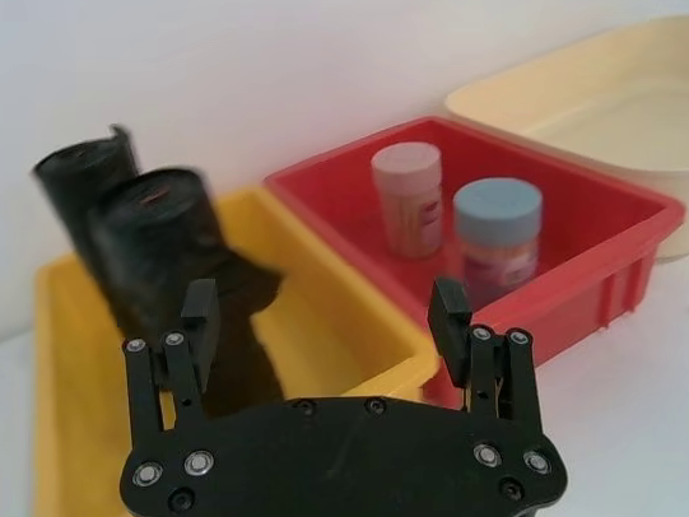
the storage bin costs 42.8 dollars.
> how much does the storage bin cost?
42.8 dollars
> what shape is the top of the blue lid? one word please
round
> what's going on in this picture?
a black gripper is held over a white surface with a yellow bin holding black rolls, a red bin holding two small lidded jars, and a cream tub behind.
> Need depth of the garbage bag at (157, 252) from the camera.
7.0 inches.
